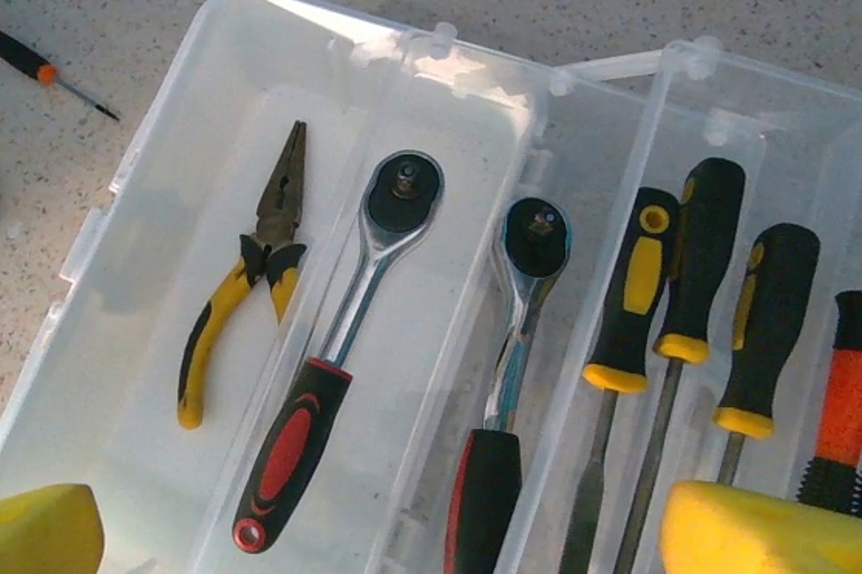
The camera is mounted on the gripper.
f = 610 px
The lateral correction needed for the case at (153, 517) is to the left.
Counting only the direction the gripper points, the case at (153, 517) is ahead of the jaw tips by 5.4 inches.
